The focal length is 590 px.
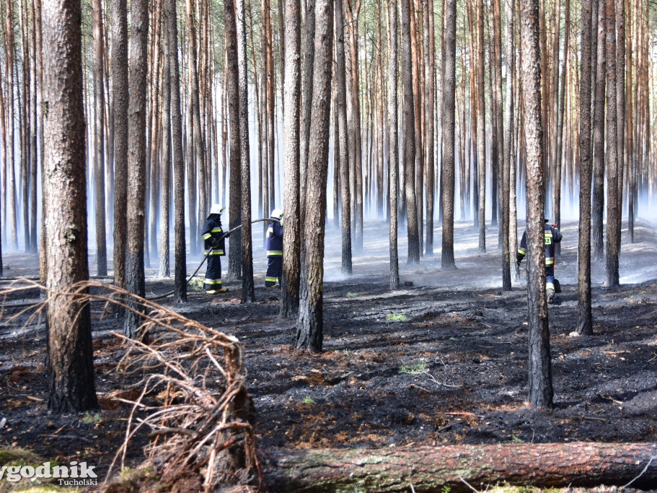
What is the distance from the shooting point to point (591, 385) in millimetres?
6464

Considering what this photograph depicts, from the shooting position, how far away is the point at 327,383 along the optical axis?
644 cm

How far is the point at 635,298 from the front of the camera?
11727 millimetres

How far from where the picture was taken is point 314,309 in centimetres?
764

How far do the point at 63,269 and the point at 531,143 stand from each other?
13.7 ft

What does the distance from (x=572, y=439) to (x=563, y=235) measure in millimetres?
19190

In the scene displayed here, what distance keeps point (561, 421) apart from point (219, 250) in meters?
9.48

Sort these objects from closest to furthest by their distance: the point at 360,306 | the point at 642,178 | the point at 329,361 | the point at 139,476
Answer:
the point at 139,476 < the point at 329,361 < the point at 360,306 < the point at 642,178

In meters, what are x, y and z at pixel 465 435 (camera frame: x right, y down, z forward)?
(1.14, 1.57, 4.89)

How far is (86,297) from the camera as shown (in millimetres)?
3929

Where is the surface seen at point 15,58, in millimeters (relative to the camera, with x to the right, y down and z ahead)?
(-12247, -7366, 23285)

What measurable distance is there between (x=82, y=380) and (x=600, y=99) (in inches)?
350

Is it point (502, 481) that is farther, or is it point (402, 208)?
point (402, 208)

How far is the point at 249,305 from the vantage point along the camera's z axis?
37.8 ft

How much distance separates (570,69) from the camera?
25852mm

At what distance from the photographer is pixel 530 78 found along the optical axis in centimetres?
531

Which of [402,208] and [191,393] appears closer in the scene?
[191,393]

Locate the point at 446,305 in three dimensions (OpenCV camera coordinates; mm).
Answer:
(2340, 1170, 11648)

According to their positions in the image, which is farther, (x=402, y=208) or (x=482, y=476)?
(x=402, y=208)

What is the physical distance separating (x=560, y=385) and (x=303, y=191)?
4777 mm

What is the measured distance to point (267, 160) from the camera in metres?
21.2

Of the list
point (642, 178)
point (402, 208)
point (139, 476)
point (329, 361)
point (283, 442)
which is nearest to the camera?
point (139, 476)

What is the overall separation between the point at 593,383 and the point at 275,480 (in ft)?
14.7
